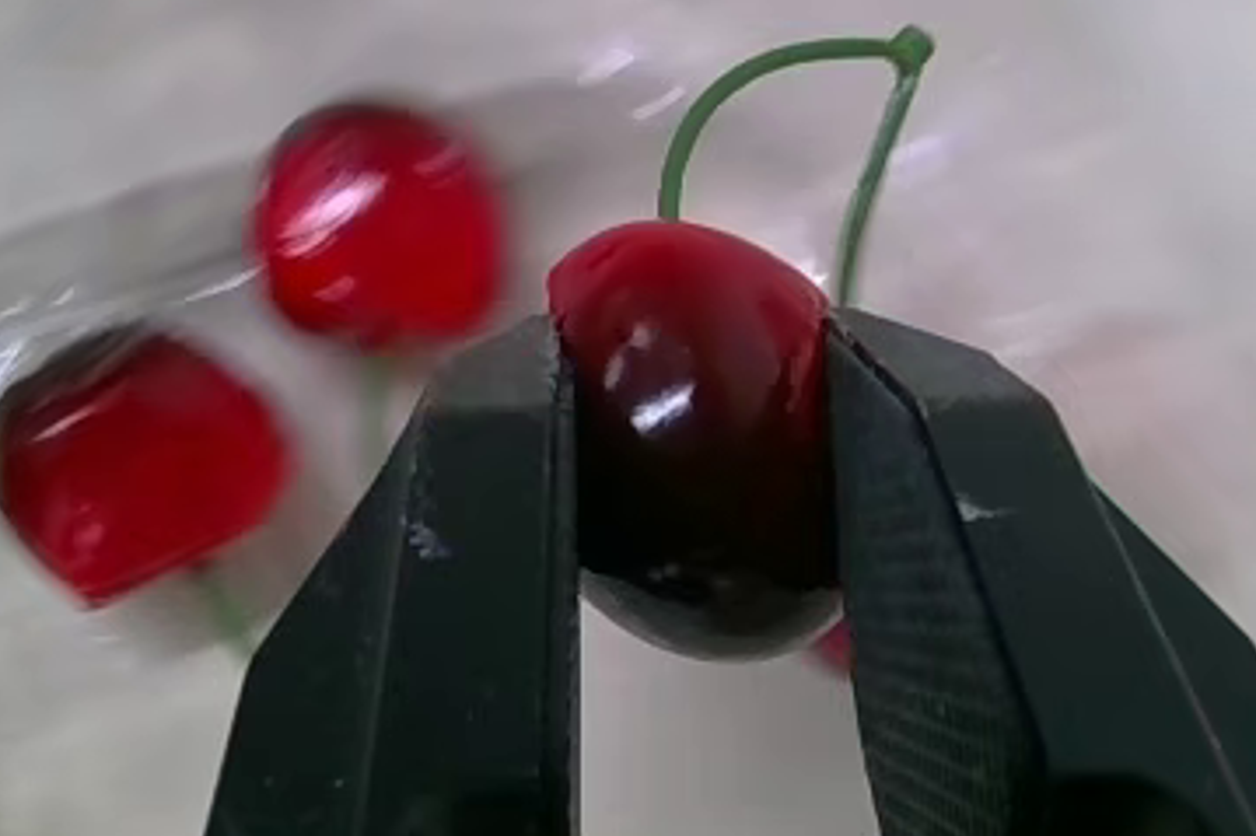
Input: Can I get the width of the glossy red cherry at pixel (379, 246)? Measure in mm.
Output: approx. 30 millimeters
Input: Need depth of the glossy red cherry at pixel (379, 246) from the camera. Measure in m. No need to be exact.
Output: approx. 0.17 meters
